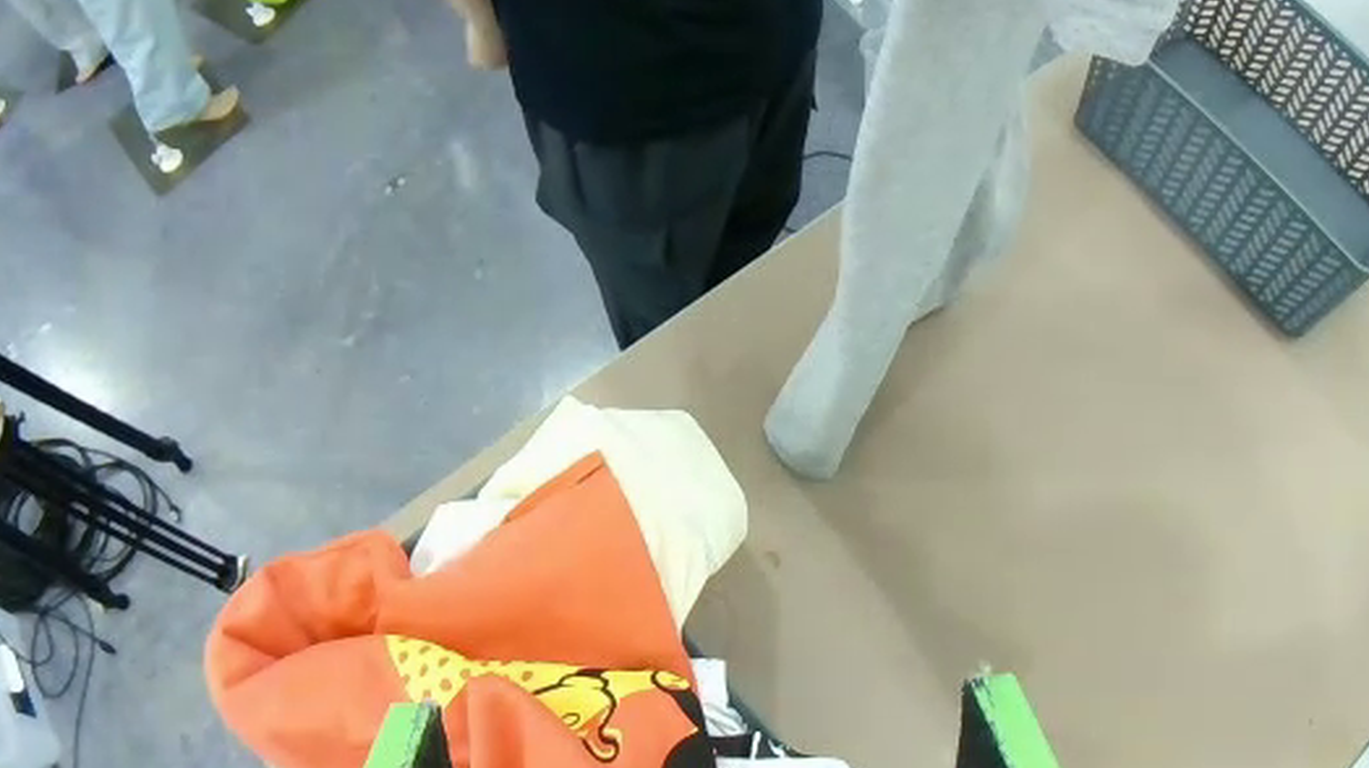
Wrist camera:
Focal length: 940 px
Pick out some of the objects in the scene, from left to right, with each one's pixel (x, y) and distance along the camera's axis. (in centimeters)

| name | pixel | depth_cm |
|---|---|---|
| white cloth | [688, 508] | 52.5 |
| white cloth | [722, 719] | 46.5 |

